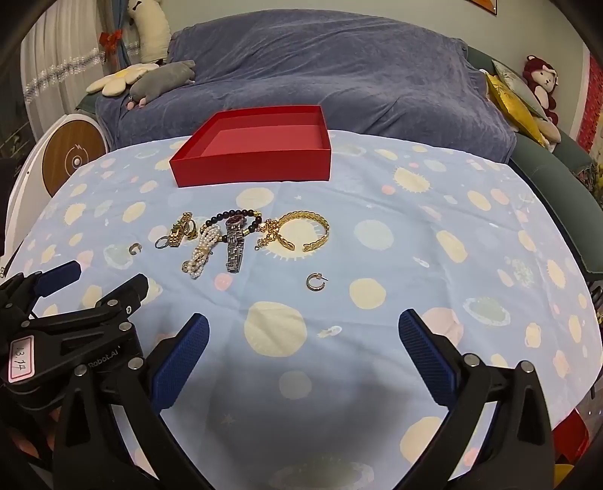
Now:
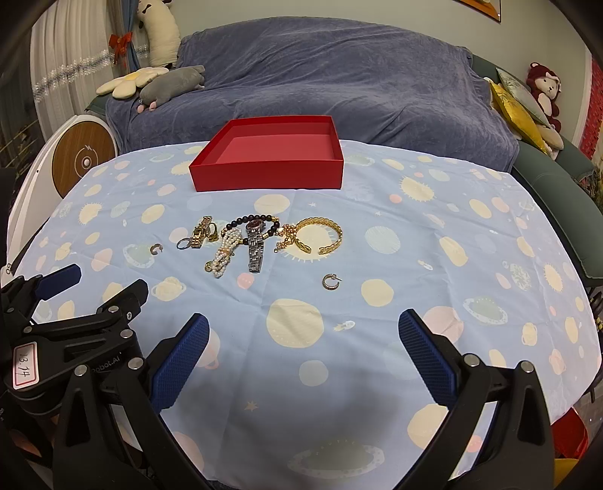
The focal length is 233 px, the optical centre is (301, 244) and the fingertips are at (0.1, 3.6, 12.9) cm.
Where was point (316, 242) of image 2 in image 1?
[300, 238]
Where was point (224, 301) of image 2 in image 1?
[200, 305]
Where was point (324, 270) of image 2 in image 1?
[308, 269]
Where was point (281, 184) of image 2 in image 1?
[266, 177]
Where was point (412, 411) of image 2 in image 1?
[405, 425]
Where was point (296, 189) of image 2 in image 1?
[281, 181]
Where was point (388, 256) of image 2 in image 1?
[380, 252]
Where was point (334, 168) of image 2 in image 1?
[322, 158]
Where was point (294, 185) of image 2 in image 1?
[279, 177]
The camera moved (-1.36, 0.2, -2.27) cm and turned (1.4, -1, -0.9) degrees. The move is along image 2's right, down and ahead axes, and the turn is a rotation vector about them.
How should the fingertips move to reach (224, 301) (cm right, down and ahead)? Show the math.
Same point in image 1: (200, 305)
Lens distortion: too large to triangulate
Depth by eye ≈ 21.8 cm
Right of the camera ≈ -7.7 cm
Down from the camera ≈ 5.7 cm
Offset = (right, down, depth) − fingertips = (-7.7, 5.7, 21.8) − (0.1, 3.6, 12.9) = (-7.8, 2.1, 8.9) cm
Would the fingertips close on that exact spot? no
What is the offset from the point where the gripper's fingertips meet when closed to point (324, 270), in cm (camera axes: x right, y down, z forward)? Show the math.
Same point in image 1: (308, 269)
Lens distortion: small
Without the rotation = (308, 269) rotated by (-1.4, 1, 0.9) degrees = (312, 275)
Shift in x = 312 − 324 = -12 px
Pixels from centre = 312 − 301 = 11 px
Depth = (focal length × move right − pixels from centre × move ahead) ÷ shift = (233 × (-1.36) − 11 × (-2.27)) ÷ (-12) = (-316.88 − (-24.97)) ÷ (-12) = -291.91 ÷ (-12) = 24.3 cm
Right of the camera = (x − centre x) × depth ÷ focal length = (324 − 301) × 24.3 ÷ 233 = 2.4 cm
Down from the camera = (y − centre y) × depth ÷ focal length = (270 − 244) × 24.3 ÷ 233 = 2.7 cm
Offset = (right, down, depth) − fingertips = (2.4, 2.7, 24.3) − (0.1, 3.6, 12.9) = (2.3, -0.9, 11.4) cm
Would the fingertips close on that exact spot? no
